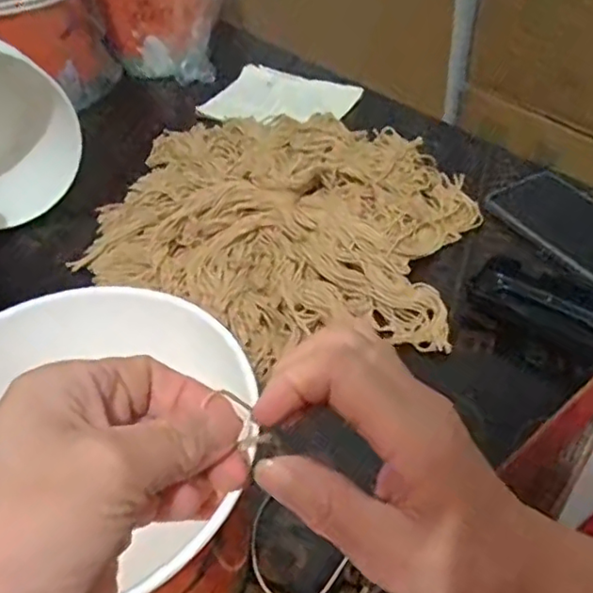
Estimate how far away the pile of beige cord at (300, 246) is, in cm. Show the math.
Endpoints: (97, 220), (482, 220)
Physical size ≈ 33.9 cm
Size in the image = 482 - 97 = 385 px
Focal length ≈ 600 px
Distance from the camera = focal length · physical size / size in the image = 600 · 33.9 / 385 = 52.8 cm
